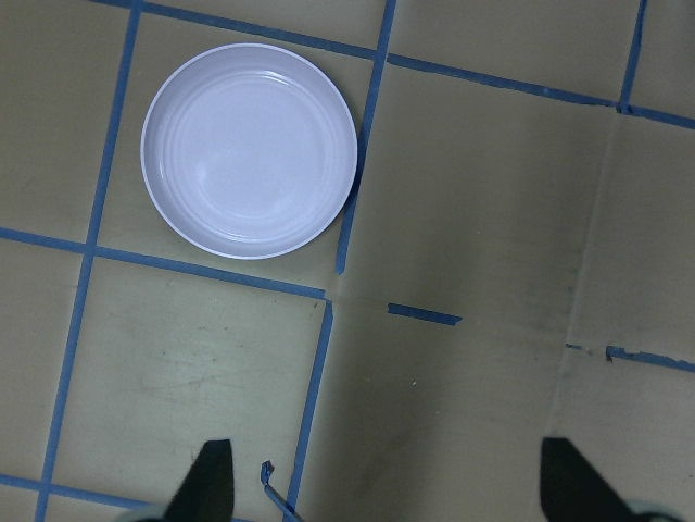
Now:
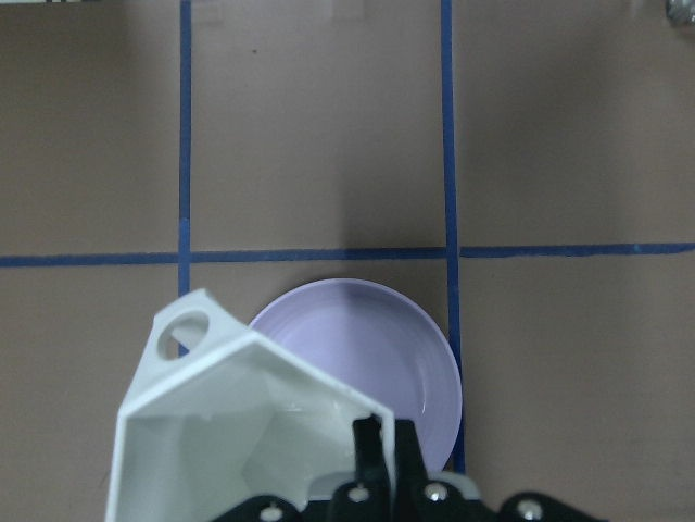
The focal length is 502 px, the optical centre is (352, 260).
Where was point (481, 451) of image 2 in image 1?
[365, 237]
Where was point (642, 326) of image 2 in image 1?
[533, 161]
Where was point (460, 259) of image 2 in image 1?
[386, 64]
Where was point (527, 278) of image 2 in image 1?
[441, 95]
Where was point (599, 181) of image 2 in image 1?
[528, 22]
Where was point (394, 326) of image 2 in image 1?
[312, 107]
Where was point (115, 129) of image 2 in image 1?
out of view
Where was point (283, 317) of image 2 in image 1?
[214, 73]
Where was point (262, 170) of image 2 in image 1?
out of view
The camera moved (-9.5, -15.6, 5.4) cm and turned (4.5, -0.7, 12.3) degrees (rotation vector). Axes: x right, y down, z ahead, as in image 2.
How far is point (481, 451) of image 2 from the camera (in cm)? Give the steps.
Match in image 1: (365, 237)
Lens distortion: small
Corrected for the turn = (365, 237) rotated by (-4.5, 0.7, -12.3) degrees = (370, 273)
Disparity in y = 273 - 451 = -178 px
Pixels from centre = 273 - 260 = 13 px
Depth = (focal length × move down - pixels from centre × move ahead) / disparity = (502 × (-15.6) - 13 × 5.4) / (-178) = (-7831.2 - 70.2) / (-178) = -7901.4 / (-178) = 44.4 cm
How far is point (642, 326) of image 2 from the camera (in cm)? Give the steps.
Match in image 1: (533, 161)
Lens distortion: small
Corrected for the turn = (533, 161) rotated by (-4.5, 0.7, -12.3) degrees = (516, 164)
Disparity in y = 164 - 326 = -162 px
Pixels from centre = 164 - 260 = -96 px
Depth = (focal length × move down - pixels from centre × move ahead) / disparity = (502 × (-15.6) - (-96) × 5.4) / (-162) = (-7831.2 - (-518.4)) / (-162) = -7312.8 / (-162) = 45.1 cm
